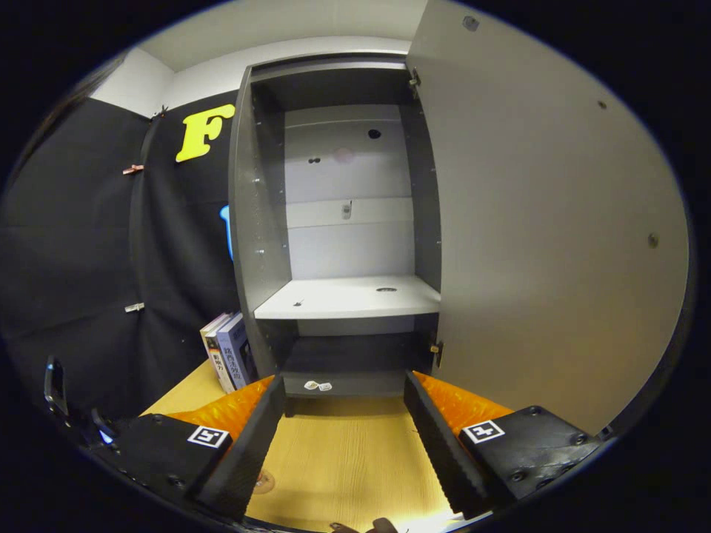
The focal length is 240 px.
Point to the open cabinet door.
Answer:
(546, 244)

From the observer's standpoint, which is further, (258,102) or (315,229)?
(315,229)

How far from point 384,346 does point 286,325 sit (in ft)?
0.92

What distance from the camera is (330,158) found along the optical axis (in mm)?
600

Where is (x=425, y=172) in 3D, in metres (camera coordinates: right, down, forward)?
(0.155, -0.232, 0.469)

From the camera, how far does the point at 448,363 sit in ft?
1.21

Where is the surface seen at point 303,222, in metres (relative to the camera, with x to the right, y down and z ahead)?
(-0.142, -0.138, 0.629)

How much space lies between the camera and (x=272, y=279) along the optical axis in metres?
0.52

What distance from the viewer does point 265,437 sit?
8.1 cm

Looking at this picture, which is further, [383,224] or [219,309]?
[219,309]

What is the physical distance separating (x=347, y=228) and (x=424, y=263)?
0.23 metres

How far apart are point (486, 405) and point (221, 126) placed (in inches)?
49.02

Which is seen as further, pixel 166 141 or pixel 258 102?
pixel 166 141

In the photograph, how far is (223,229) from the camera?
2.776ft

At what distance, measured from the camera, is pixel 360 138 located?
590 mm

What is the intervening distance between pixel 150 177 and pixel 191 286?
2.195ft

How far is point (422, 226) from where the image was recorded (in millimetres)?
542

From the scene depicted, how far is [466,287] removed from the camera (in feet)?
1.06
